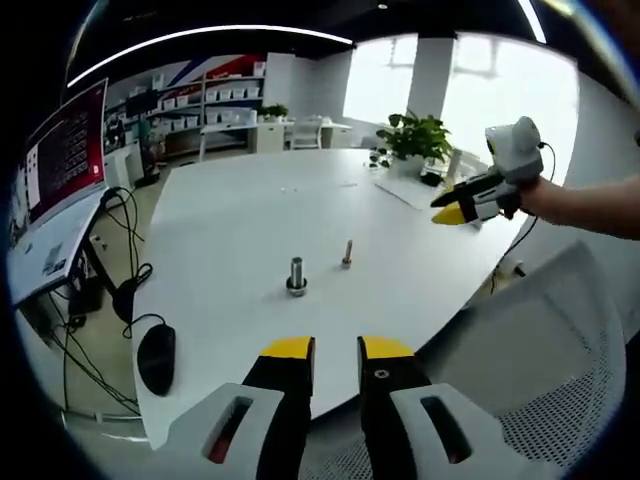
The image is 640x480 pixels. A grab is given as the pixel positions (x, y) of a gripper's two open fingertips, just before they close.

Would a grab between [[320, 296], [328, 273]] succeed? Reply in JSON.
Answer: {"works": false, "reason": "misses"}

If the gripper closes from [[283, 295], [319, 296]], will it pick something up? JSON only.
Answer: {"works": false, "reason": "misses"}

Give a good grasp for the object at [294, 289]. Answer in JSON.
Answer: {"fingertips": [[278, 270], [314, 281]]}

